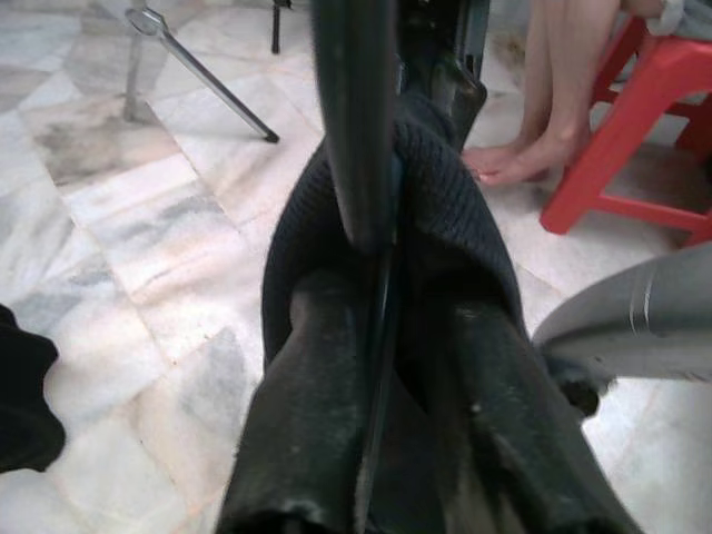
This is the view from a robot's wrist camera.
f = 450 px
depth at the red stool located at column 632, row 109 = 0.756 m
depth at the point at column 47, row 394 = 0.856 m
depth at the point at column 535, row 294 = 0.909 m
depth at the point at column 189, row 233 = 1.018 m
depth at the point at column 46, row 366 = 0.861 m
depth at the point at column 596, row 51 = 0.726 m
